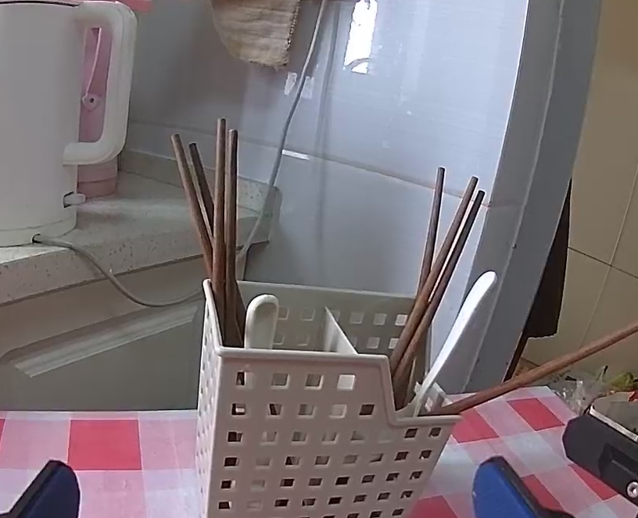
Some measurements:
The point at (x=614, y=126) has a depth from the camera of 183.7 centimetres.
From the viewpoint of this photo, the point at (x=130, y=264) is 49.3 centimetres away.
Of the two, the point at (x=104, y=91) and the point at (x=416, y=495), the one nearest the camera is the point at (x=416, y=495).
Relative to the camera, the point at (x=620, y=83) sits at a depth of 178.1 centimetres.
